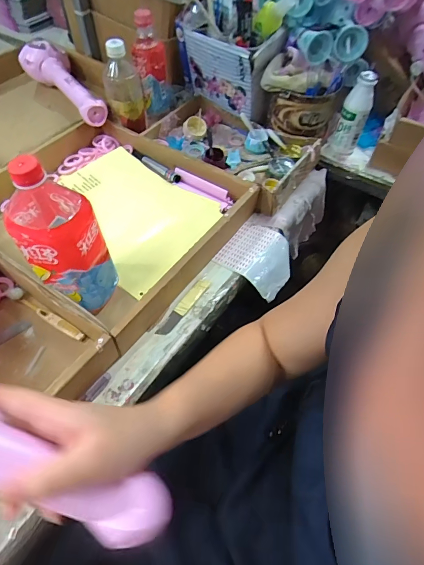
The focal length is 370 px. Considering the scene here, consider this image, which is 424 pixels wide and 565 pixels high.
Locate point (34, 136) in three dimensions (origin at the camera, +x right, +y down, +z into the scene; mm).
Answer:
(-358, -296, 745)

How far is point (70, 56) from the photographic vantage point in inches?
33.09

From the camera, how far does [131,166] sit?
676 millimetres

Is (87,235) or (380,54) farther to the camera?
(380,54)

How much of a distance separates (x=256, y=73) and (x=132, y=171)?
292 mm

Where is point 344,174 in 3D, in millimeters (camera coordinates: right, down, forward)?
(269, -219, 747)

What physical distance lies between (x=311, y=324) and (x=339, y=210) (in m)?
0.658

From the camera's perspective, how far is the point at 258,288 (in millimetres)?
579

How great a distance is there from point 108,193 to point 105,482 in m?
0.510

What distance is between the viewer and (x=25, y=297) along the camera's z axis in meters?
0.521

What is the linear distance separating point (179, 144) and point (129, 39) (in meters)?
0.258

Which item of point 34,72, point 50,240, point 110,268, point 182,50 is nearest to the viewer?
point 50,240

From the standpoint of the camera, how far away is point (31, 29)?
0.991 meters

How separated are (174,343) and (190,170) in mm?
328

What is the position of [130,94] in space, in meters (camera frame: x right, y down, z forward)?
(-0.154, -0.356, 0.698)

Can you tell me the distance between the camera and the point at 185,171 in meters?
0.658

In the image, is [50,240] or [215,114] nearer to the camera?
[50,240]

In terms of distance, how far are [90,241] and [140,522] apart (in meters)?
0.291

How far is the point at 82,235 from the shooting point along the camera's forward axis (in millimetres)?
414

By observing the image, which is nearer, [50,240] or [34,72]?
[50,240]

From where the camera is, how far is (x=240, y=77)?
2.269 feet

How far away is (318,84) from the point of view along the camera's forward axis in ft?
2.179

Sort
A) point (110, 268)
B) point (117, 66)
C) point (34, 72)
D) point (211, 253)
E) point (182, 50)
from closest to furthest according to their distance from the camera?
point (110, 268) < point (211, 253) < point (117, 66) < point (182, 50) < point (34, 72)
